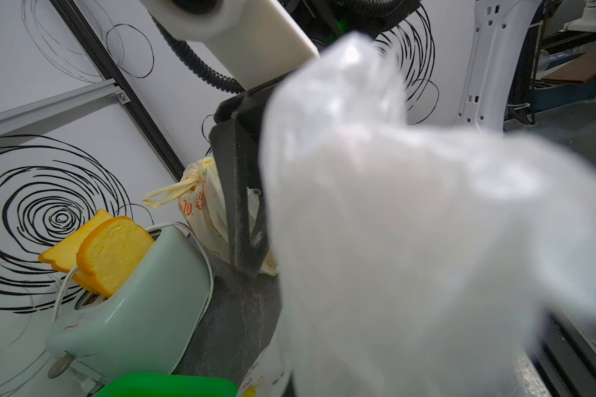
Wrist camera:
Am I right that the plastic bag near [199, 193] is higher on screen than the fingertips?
Yes.
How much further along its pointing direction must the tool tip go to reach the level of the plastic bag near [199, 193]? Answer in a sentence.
The forward distance from the fingertips along the gripper's pointing direction to the plastic bag near [199, 193] is 34.4 cm.
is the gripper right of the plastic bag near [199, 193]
Yes
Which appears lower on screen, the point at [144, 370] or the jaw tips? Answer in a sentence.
The point at [144, 370] is lower in the picture.
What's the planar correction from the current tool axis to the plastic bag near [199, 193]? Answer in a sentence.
The alignment correction needed for the plastic bag near [199, 193] in the gripper's own frame is 23.8 cm to the left and 13.6 cm down.
